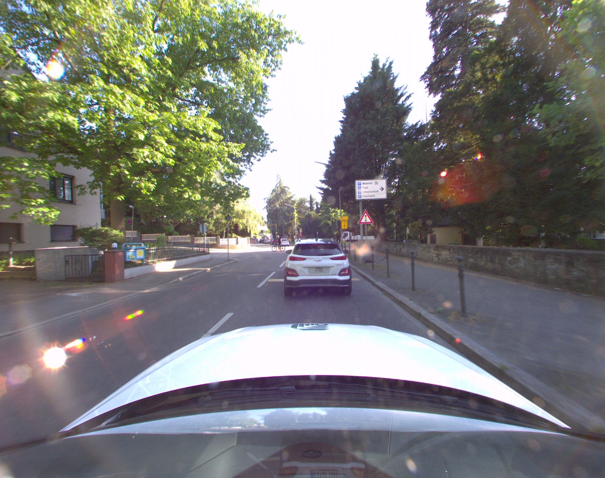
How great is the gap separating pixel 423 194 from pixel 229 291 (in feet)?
41.1

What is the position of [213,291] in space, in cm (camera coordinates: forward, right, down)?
(687, -284, 162)

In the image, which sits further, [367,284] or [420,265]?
[420,265]

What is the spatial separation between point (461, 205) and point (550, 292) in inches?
315

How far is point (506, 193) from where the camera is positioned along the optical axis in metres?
9.69

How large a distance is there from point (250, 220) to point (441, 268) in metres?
26.7

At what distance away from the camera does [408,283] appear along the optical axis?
664cm

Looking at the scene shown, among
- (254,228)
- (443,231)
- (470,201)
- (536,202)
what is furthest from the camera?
(254,228)

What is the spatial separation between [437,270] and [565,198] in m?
5.49

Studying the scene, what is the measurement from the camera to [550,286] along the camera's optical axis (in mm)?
5487

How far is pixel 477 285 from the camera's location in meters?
5.91

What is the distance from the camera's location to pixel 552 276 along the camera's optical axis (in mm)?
5520

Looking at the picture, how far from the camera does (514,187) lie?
31.1ft

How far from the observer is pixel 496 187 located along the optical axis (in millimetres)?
9741

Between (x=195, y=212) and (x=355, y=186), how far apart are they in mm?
12468

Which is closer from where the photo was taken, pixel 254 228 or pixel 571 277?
pixel 571 277

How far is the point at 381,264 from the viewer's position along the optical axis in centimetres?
1154

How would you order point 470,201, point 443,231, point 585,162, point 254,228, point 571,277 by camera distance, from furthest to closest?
1. point 254,228
2. point 443,231
3. point 470,201
4. point 585,162
5. point 571,277

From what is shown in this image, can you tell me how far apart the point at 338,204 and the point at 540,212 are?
16.3 meters

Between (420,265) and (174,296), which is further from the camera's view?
(420,265)

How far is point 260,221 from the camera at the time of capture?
115 feet

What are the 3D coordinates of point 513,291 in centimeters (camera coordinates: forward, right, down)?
(522, 477, 122)

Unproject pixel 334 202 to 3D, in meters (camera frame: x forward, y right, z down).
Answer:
(24.63, 3.03, -3.76)
